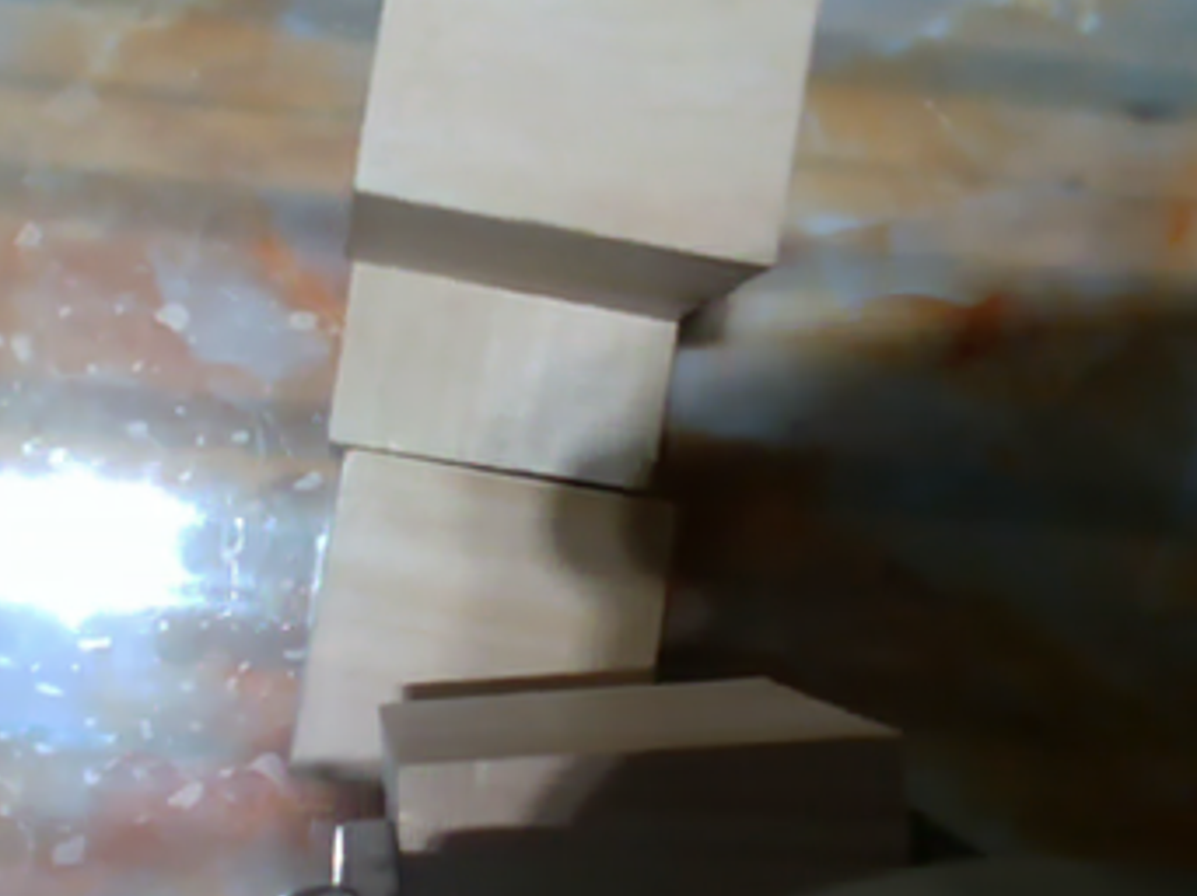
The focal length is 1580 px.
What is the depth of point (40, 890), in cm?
32.8
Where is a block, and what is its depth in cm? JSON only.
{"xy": [509, 383], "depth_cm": 27.9}
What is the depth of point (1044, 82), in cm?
34.4
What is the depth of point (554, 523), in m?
0.28
